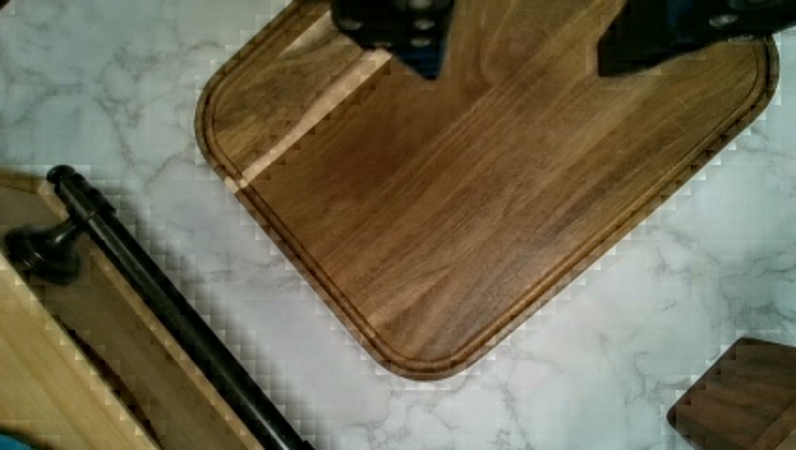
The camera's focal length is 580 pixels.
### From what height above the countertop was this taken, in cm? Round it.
46 centimetres.

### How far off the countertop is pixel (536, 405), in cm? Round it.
0 centimetres.

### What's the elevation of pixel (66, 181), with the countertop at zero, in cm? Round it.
8 centimetres.

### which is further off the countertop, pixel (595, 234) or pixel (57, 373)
Pixel (57, 373).

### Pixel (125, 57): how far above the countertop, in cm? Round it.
0 centimetres.

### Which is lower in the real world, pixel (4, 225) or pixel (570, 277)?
Pixel (570, 277).

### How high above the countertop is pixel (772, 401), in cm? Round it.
9 centimetres.

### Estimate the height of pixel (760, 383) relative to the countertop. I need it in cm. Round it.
6 centimetres.

